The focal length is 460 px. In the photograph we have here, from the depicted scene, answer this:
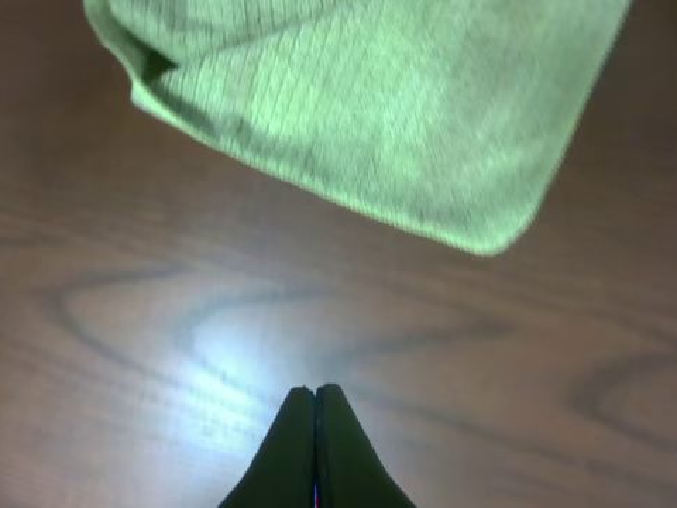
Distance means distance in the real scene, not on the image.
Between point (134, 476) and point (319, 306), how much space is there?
0.172 metres

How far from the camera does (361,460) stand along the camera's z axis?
64 millimetres

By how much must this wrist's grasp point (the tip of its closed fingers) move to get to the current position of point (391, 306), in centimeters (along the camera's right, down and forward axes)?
(3.6, -0.4, 17.3)

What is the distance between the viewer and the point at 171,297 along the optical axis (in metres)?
0.286

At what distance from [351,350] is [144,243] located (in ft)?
0.486

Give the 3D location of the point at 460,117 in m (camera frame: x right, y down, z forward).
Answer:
(0.067, -0.076, 0.258)

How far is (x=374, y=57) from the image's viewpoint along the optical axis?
261 mm

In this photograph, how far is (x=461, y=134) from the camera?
0.258m

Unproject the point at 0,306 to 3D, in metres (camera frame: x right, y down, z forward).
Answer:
(-0.237, 0.037, 0.304)

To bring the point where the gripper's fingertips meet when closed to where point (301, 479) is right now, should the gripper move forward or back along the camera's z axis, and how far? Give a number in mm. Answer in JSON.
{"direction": "back", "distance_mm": 35}

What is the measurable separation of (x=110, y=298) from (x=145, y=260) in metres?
0.037

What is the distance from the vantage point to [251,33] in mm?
263

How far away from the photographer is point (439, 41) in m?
0.258

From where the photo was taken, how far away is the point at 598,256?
252 millimetres

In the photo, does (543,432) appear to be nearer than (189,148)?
Yes

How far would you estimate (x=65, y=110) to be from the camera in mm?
291

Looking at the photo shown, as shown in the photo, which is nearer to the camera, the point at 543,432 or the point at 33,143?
the point at 543,432

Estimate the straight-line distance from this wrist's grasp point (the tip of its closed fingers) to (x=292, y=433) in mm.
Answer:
24

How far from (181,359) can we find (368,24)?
0.761 ft

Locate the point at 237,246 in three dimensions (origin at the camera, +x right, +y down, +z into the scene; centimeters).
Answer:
(-6.3, -0.5, 27.9)

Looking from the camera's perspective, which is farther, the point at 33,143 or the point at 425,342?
the point at 33,143

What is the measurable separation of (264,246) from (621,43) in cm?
22.2

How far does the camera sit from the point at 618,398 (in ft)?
0.832

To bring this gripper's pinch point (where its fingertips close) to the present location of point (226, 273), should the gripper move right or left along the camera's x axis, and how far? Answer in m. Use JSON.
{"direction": "left", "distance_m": 0.064}

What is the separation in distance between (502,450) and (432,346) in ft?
0.229
